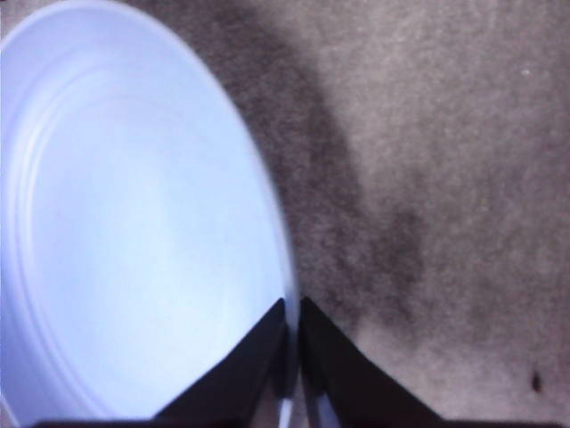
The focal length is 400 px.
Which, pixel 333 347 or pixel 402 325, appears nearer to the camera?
pixel 333 347

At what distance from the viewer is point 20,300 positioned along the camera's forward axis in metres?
0.204

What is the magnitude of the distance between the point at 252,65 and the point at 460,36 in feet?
0.213

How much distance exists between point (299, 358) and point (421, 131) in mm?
70

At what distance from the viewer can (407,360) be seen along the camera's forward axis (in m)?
0.120

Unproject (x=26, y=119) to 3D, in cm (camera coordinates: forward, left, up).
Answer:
(18.0, 11.9, 4.1)

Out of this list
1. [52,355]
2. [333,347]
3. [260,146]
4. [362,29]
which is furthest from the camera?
[52,355]

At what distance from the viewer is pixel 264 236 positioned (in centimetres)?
13.2

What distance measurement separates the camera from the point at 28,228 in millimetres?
198

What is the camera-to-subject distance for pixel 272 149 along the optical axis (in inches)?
5.33

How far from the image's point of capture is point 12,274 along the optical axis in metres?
0.204

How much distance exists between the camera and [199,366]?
151 millimetres

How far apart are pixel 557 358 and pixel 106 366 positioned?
0.172m

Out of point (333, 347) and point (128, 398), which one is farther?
point (128, 398)

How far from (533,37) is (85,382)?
8.46 inches

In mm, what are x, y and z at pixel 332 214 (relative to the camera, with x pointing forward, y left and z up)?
(127, -13, 0)

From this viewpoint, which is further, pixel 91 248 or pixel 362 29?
pixel 91 248

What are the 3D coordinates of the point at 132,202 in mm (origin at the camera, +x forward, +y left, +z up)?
(162, 64, 4)

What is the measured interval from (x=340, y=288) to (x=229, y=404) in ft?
0.213

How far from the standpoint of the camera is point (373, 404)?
0.069m

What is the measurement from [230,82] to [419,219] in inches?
3.13

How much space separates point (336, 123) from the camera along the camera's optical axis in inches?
4.84

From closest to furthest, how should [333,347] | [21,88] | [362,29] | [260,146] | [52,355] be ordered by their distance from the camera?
[333,347] → [362,29] → [260,146] → [21,88] → [52,355]
